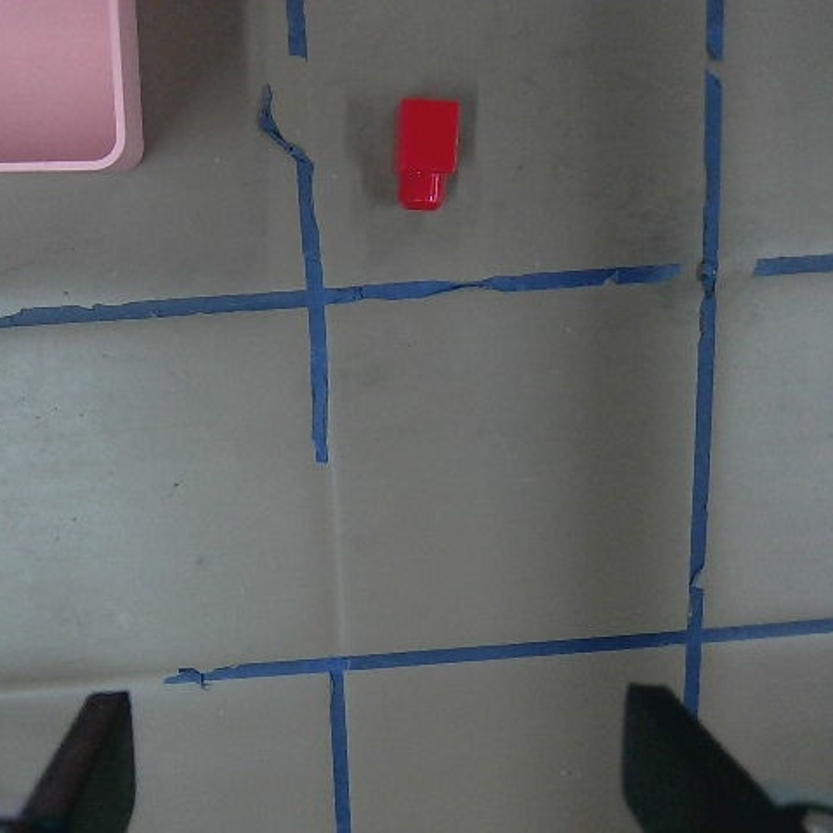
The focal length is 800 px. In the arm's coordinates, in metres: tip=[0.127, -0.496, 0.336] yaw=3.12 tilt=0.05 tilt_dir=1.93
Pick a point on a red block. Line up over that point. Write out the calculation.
Red block: at (427, 150)
Where the gripper would land: (324, 432)
Offset right in the picture ≈ 0.058 m
Offset up in the picture ≈ 0.161 m
Picture right, in the arm's axes = (cos(yaw), sin(yaw)) = (cos(3.12), sin(3.12)) = (-1.000, 0.022)
Picture up, in the arm's axes = (-sin(yaw), cos(yaw)) = (-0.022, -1.000)
Move = offset right · picture right + offset up · picture up = 0.058 · (-1.000, 0.022) + 0.161 · (-0.022, -1.000) = (-0.062, -0.160) m
New position = tip + move = (0.127, -0.496) + (-0.062, -0.160) = (0.065, -0.656) m
Distance to move = √((-0.062)² + (-0.160)²) = 0.172 m
Lined up before the move (within 0.02 m)? 0.172 ≥ 0.02, so no
